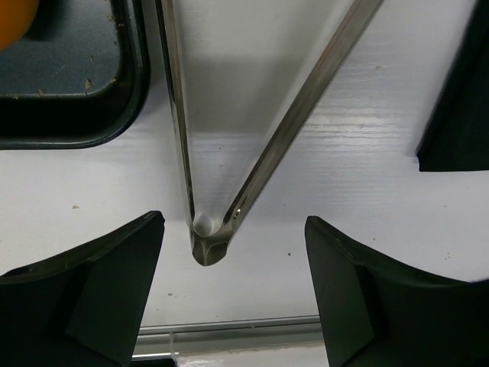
forward TCP travel left to the dark tray at pixel (75,76)	4.3 centimetres.
the dark tray at pixel (75,76) horizontal side vs hand	Left.
